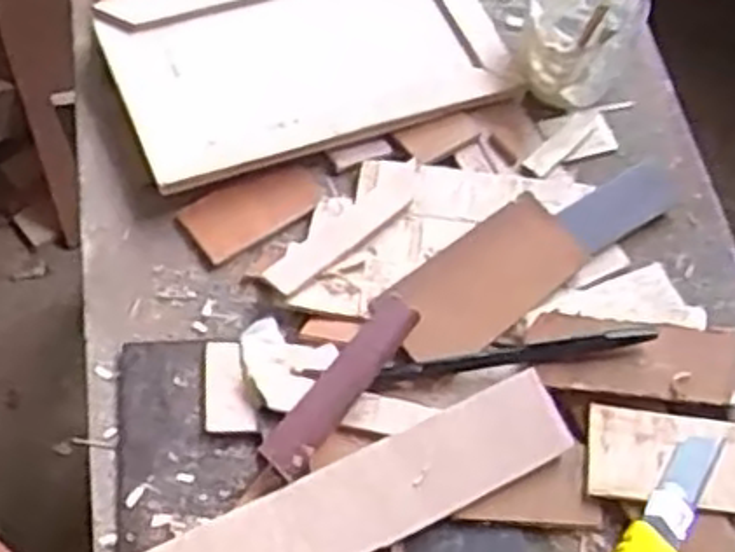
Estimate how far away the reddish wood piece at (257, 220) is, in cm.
55.1
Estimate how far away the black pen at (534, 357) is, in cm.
49.7
